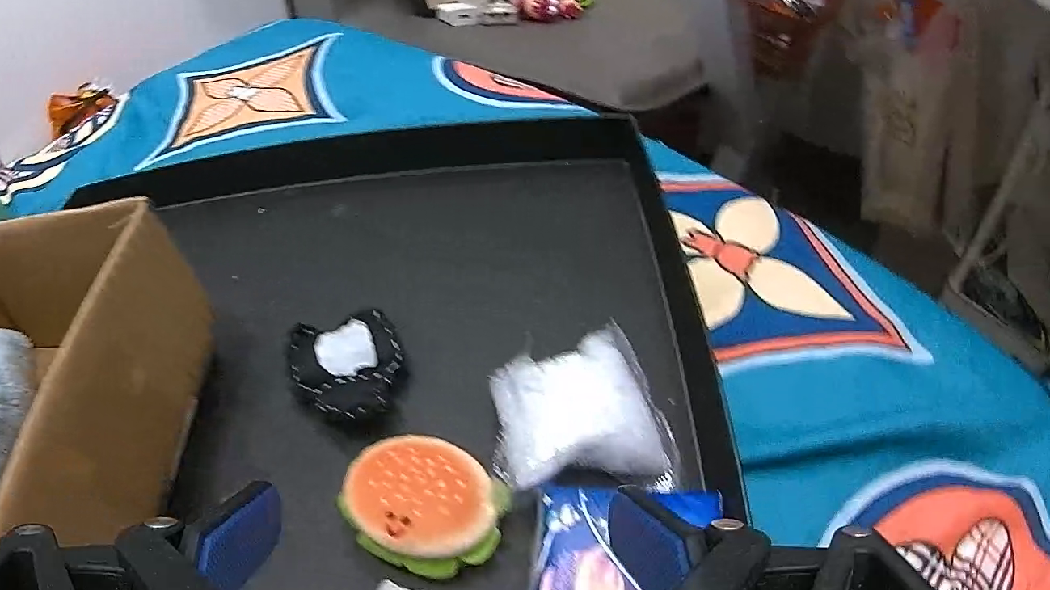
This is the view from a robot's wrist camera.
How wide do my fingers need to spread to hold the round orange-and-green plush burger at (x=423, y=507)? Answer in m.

0.059 m or so.

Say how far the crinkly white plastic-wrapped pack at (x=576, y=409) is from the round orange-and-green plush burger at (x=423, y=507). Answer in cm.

Around 6.6 cm.

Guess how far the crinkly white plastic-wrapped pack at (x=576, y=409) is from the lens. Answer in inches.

Roughly 8.6 in.

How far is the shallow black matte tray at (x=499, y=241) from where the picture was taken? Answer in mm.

I'd estimate 317 mm.

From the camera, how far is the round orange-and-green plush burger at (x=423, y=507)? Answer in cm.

Maybe 19.9 cm.

